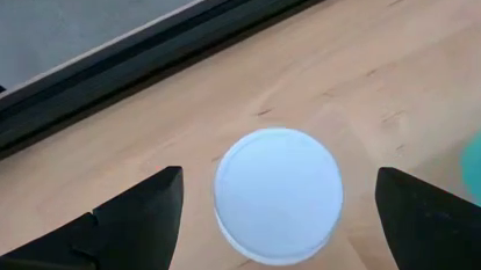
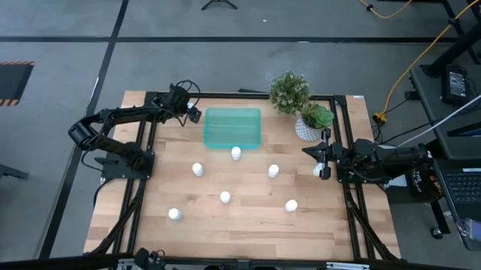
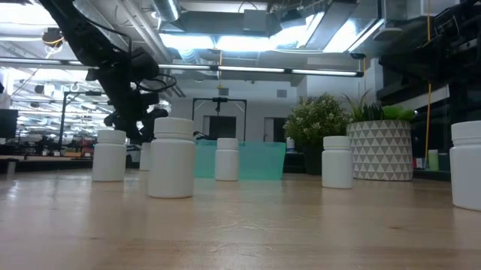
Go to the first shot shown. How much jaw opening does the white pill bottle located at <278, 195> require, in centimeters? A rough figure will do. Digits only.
4
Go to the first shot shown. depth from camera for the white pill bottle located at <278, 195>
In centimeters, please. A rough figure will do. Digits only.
11
